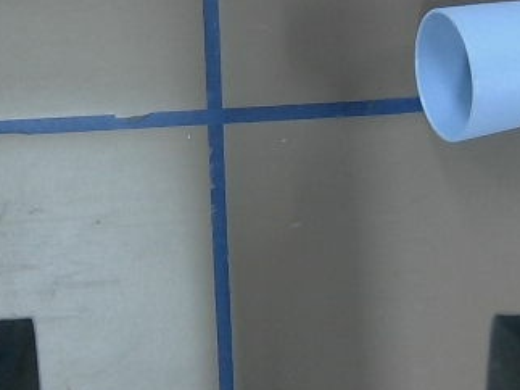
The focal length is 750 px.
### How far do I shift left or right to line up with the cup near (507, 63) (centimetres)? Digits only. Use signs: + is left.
-14.8

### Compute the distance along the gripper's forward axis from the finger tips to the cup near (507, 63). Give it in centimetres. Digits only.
27.3

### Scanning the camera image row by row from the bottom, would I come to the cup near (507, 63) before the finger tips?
no

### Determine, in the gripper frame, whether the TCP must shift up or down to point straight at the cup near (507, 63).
up

